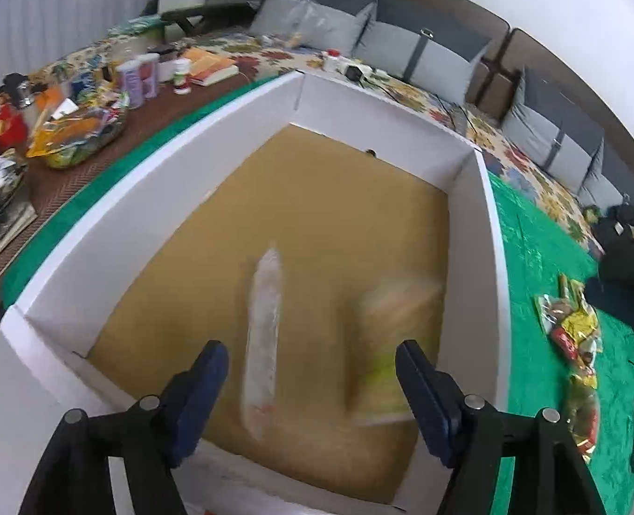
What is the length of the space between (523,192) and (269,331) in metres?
0.944

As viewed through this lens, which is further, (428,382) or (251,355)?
(251,355)

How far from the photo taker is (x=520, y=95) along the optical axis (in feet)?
3.072

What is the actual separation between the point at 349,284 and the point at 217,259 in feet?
0.437

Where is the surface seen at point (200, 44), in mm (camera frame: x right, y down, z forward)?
(-503, -951, 932)

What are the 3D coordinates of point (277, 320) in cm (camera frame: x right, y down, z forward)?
(-3.5, 5.5, 24.4)

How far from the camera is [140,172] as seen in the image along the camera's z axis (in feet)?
0.606

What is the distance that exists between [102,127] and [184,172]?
34.6 cm

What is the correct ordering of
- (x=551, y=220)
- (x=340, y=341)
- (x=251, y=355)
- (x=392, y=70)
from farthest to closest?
(x=392, y=70) → (x=551, y=220) → (x=340, y=341) → (x=251, y=355)

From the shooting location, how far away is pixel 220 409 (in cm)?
18.8

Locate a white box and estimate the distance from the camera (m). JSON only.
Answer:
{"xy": [494, 247], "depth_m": 0.235}

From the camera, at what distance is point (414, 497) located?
14.6 centimetres

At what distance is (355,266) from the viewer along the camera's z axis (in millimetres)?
301

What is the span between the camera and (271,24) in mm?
998

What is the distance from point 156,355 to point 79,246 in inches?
4.21

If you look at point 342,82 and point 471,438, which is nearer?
point 471,438

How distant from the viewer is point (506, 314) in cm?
18.7

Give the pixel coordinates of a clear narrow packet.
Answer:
(264, 340)

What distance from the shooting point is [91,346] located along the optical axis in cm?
18.2
